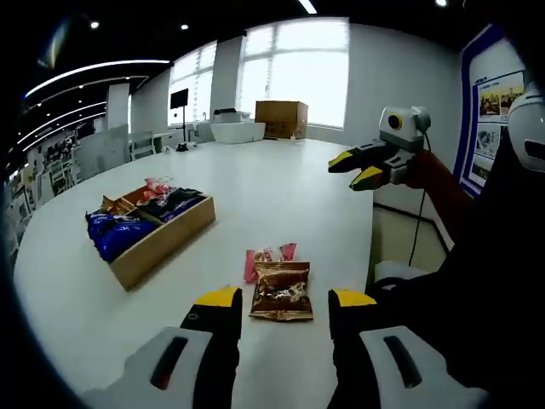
the pink sweet packet at [268, 256]–point [251, 146] distance (millimetres): 977
farther one between point [208, 203] and the pink sweet packet at [268, 256]: point [208, 203]
farther from viewpoint point [220, 184] vs the glossy brown foil snack packet at [282, 290]: point [220, 184]
